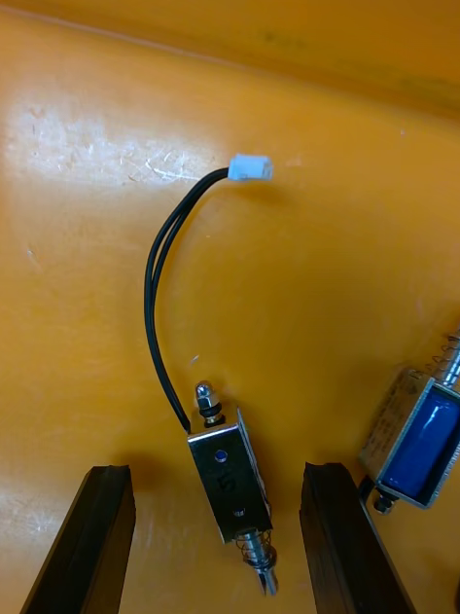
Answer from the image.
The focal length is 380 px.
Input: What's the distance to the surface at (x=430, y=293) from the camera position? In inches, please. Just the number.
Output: 4.1
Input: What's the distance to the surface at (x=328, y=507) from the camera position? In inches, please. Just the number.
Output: 3.3
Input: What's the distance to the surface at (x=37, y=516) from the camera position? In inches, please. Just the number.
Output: 4.4
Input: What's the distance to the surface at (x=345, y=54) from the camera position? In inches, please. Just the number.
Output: 3.4
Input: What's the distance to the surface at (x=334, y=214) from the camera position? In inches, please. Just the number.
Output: 4.0
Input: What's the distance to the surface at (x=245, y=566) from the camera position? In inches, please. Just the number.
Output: 4.6
